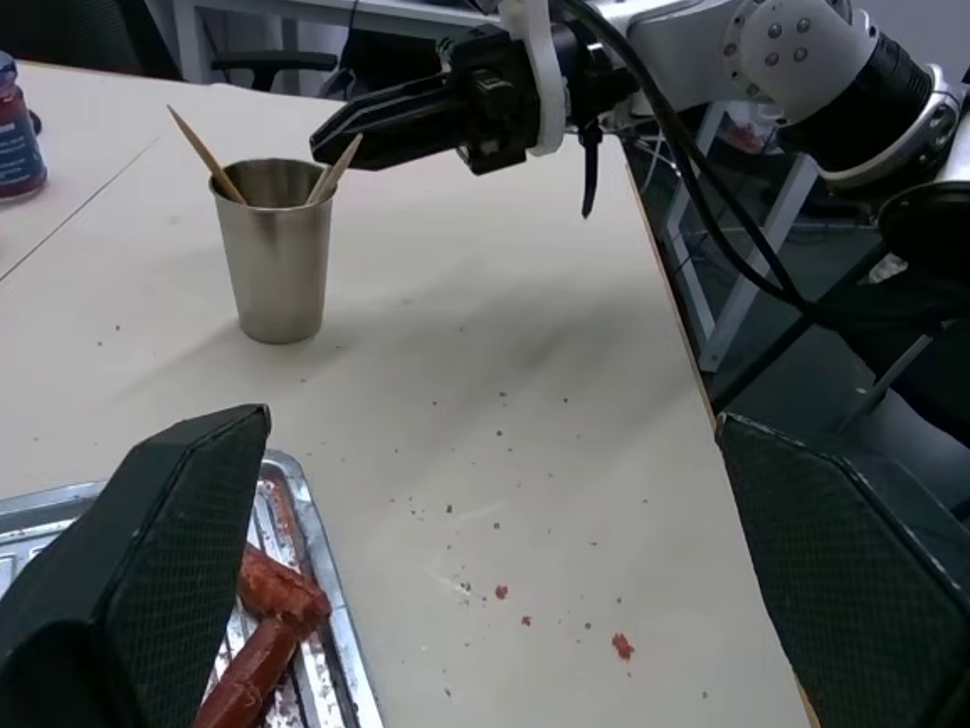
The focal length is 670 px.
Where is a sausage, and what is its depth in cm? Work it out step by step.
Location: (274, 589)
Opposite edges: (267, 616), (292, 571)
Span in pixels = √((292 − 267)² + (616 − 571)²) = 51 px
True span ≈ 1.7 cm
Distance = focal length × true span ÷ span in pixels = 670 × 1.7 ÷ 51 = 22.3 cm
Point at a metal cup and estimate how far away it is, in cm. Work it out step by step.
Location: (274, 236)
Opposite edges: (264, 160), (302, 339)
Span in pixels = √((302 − 264)² + (339 − 160)²) = 183 px
True span ≈ 9.8 cm
Distance = focal length × true span ÷ span in pixels = 670 × 9.8 ÷ 183 = 35.9 cm
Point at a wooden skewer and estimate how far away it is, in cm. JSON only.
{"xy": [226, 185], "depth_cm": 33.9}
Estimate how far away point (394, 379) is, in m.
0.358
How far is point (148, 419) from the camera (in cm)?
31.1
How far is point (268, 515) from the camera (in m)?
0.272
